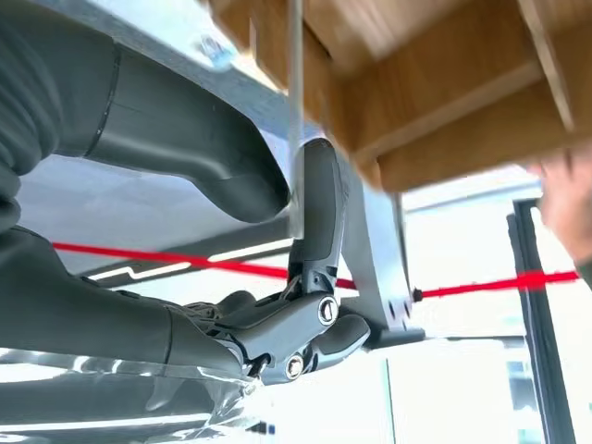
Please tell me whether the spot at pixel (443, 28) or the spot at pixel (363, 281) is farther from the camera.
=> spot at pixel (363, 281)
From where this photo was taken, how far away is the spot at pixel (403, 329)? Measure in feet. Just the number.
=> 4.2
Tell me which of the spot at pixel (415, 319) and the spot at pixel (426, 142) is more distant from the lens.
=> spot at pixel (415, 319)
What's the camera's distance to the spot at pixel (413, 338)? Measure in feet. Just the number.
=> 4.3
